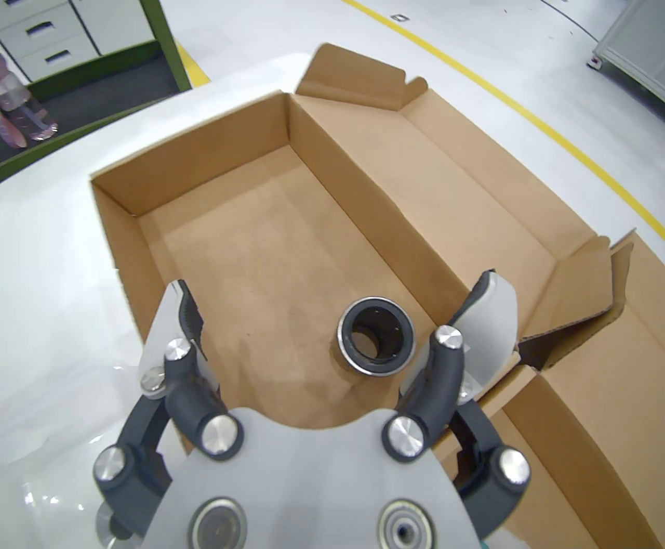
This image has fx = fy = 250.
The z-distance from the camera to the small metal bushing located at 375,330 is 20.4 cm.
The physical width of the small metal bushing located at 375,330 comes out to 5.1 cm.
